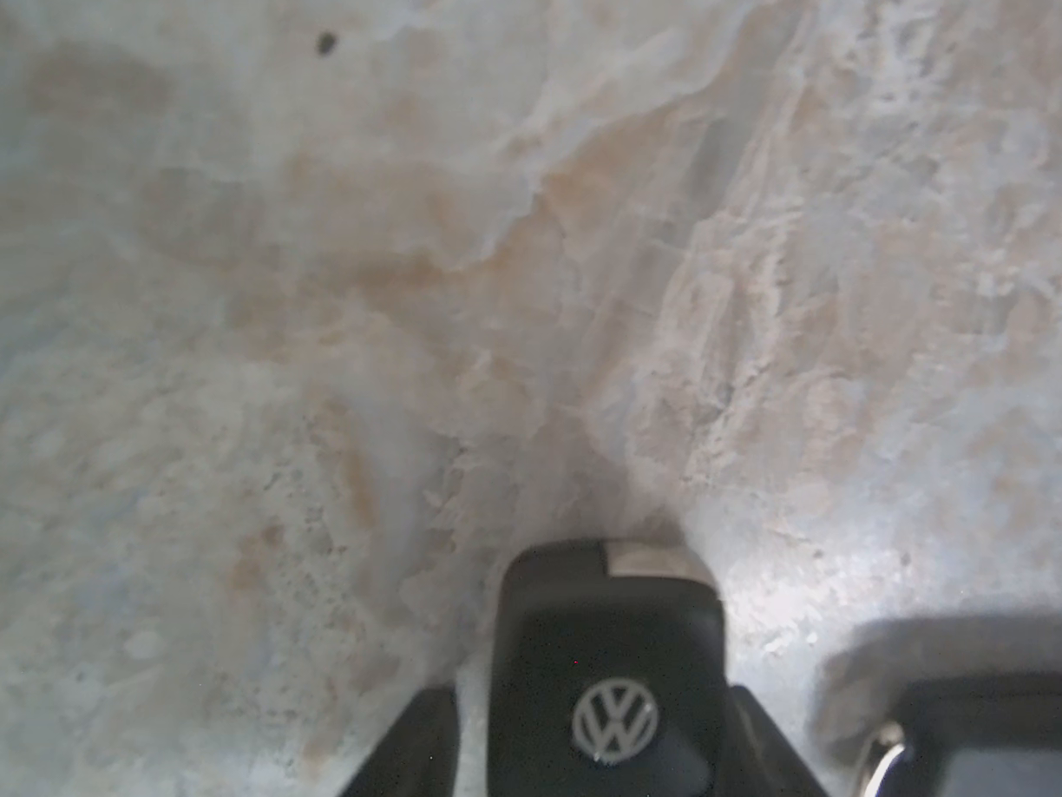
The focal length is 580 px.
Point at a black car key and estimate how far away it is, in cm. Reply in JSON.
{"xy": [606, 700], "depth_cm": 7.5}
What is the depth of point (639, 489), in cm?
8.7
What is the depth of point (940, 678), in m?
0.10
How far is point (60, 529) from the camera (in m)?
0.08
